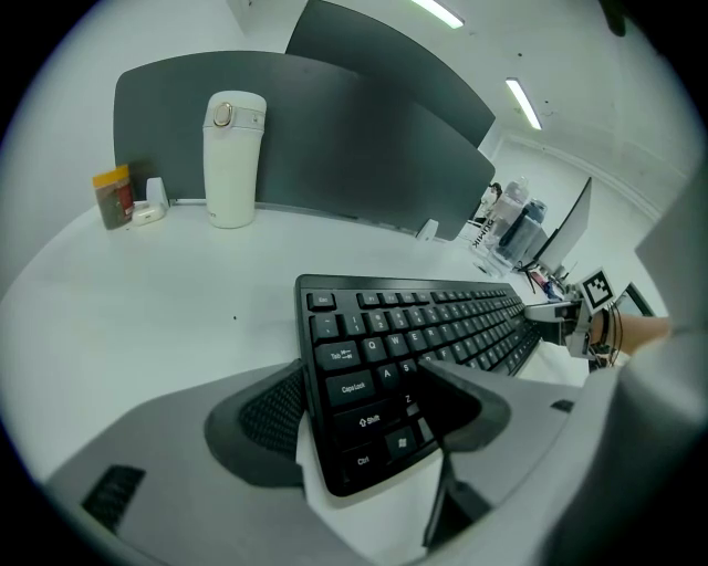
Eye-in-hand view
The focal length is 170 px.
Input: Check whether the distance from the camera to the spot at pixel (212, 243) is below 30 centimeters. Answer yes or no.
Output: yes
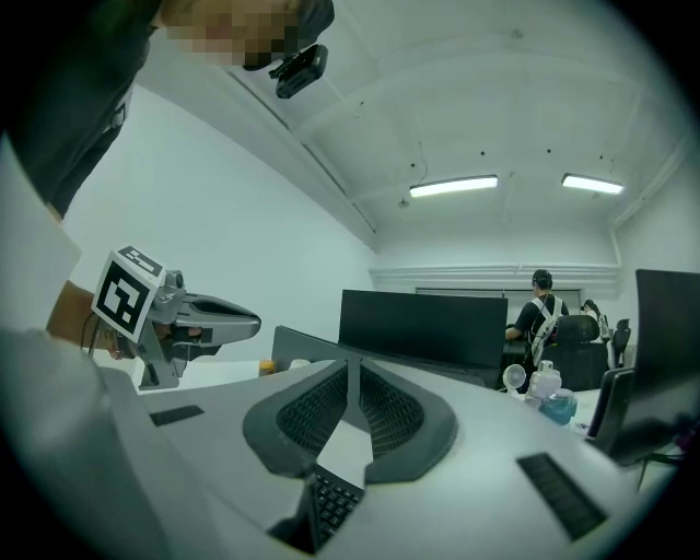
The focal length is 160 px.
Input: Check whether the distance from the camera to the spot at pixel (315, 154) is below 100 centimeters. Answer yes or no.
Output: no
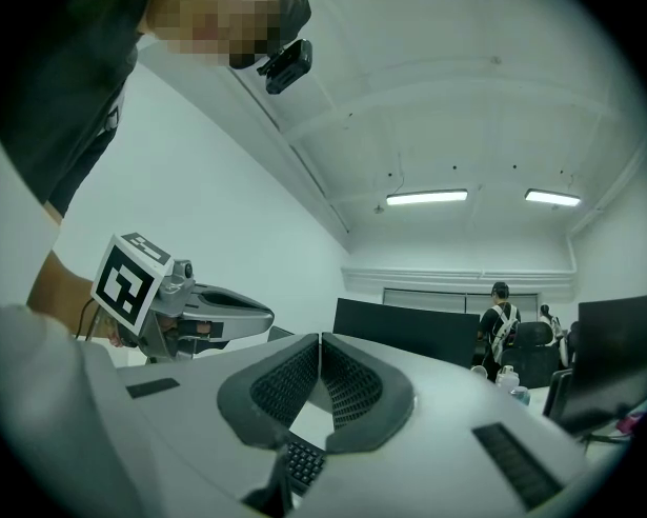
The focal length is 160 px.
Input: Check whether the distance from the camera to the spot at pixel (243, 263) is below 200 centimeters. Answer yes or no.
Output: yes
